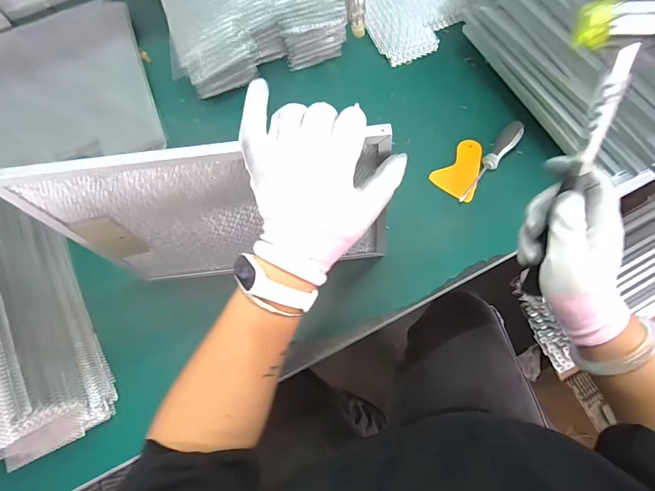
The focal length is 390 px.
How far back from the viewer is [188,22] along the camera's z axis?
2.034ft

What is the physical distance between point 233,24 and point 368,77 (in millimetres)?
226

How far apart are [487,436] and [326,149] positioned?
26.4cm

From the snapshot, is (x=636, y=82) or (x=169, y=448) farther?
(x=636, y=82)

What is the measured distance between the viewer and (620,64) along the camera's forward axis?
9.78 inches

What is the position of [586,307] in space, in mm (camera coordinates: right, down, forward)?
(212, 51, 303)

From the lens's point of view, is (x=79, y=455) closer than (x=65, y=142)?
Yes

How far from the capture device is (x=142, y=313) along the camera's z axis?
63.9 cm

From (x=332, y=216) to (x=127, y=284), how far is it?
431 mm

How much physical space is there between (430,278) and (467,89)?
32.4 cm

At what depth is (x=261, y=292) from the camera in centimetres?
32.7

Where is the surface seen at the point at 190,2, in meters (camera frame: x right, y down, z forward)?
(-0.205, -0.366, 0.636)

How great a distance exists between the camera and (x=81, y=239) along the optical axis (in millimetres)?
440

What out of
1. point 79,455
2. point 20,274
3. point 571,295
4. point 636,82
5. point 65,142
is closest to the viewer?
point 571,295

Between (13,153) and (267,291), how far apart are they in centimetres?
55.3

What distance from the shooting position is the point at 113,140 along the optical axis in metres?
0.642

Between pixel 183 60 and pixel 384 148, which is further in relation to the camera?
pixel 183 60

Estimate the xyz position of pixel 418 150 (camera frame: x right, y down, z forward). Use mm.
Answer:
(145, -148, 618)

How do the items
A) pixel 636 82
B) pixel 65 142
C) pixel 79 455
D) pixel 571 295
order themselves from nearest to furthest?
pixel 571 295
pixel 636 82
pixel 79 455
pixel 65 142

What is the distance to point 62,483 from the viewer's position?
0.537 metres

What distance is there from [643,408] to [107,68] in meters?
0.837

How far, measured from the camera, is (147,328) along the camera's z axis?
64.0cm

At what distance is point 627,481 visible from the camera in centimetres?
22.3
